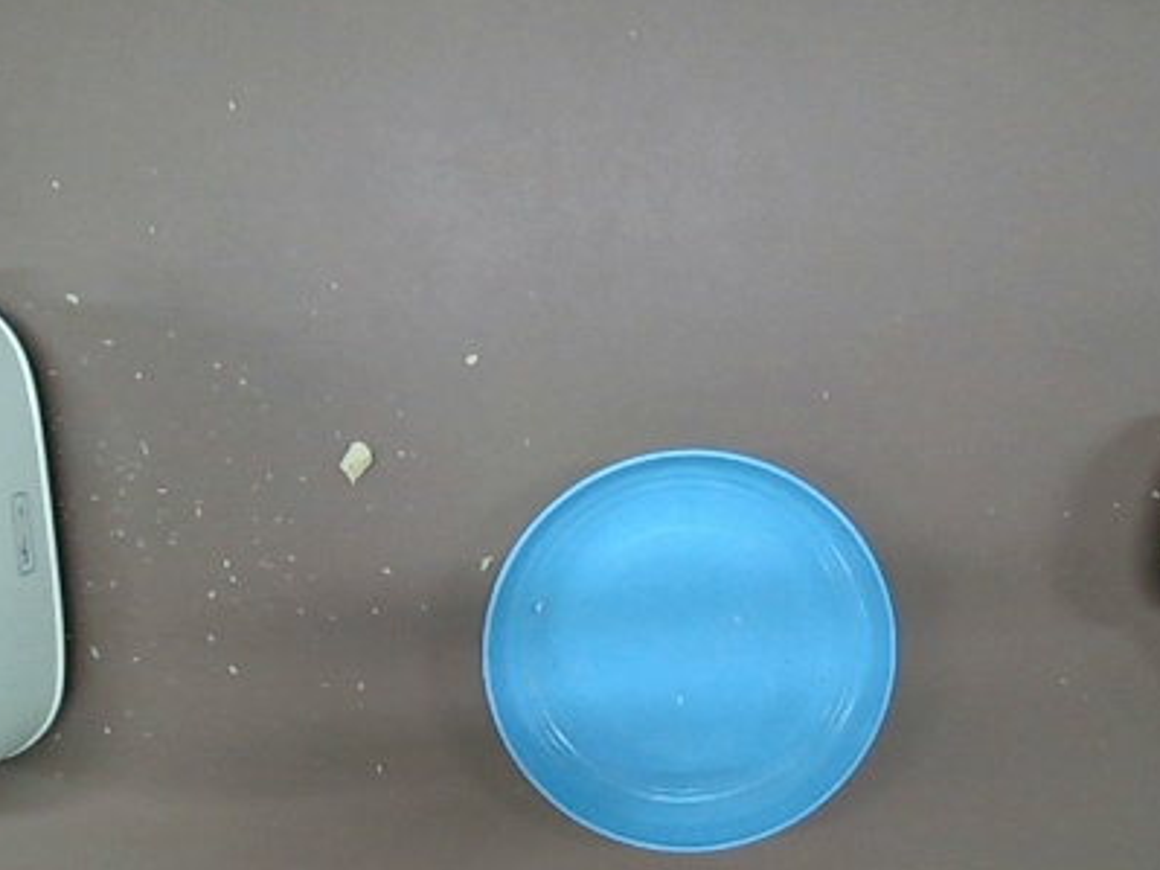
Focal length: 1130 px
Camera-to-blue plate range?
Roughly 22.0 in
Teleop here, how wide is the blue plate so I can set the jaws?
Roughly 7.8 in
